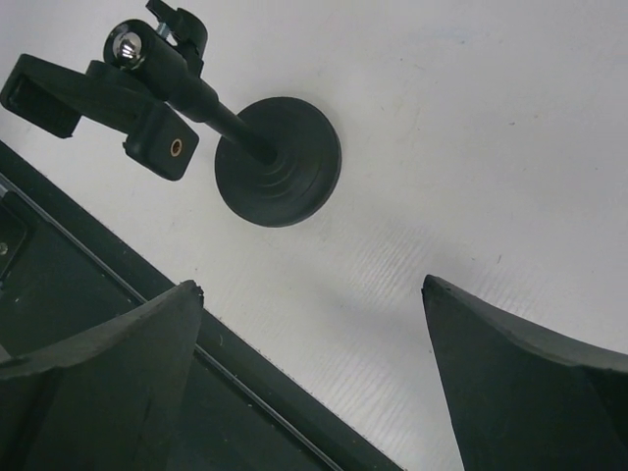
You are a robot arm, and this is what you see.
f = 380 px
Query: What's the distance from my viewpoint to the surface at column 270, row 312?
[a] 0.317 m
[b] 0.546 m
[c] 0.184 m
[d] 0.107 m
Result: [a] 0.317 m
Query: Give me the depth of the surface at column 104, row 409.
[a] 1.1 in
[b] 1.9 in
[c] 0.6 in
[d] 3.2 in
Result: [d] 3.2 in
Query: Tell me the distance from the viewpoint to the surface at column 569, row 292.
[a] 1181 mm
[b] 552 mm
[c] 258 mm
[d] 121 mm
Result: [c] 258 mm
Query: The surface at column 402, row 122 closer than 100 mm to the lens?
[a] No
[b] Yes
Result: [a] No
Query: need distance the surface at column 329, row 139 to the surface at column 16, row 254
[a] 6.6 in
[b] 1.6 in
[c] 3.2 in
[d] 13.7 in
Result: [d] 13.7 in
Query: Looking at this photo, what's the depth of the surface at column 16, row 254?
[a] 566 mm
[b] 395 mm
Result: [b] 395 mm
